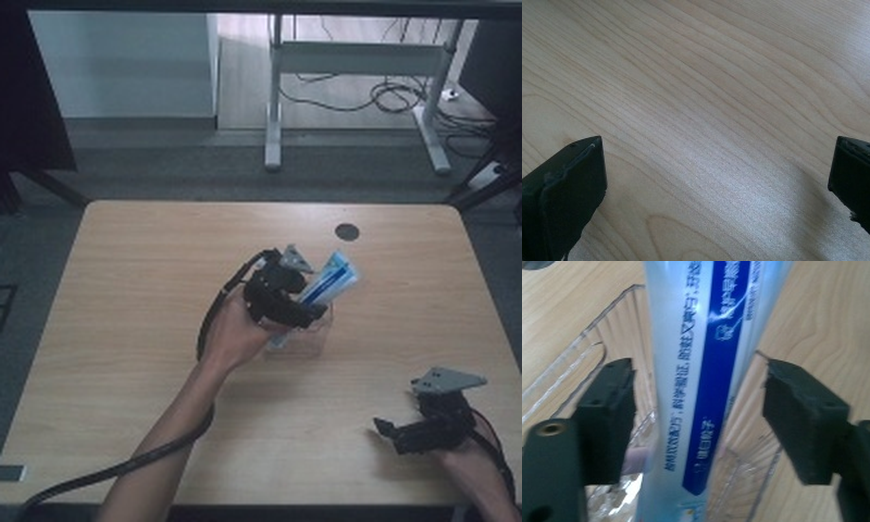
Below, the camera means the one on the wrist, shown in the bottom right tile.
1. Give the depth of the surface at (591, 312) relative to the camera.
25.8 cm.
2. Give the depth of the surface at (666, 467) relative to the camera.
8.7 cm.
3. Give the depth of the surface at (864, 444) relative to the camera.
6.9 cm.
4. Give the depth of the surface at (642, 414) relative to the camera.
21.5 cm.
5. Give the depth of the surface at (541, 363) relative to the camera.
22.9 cm.
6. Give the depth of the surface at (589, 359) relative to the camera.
23.3 cm.
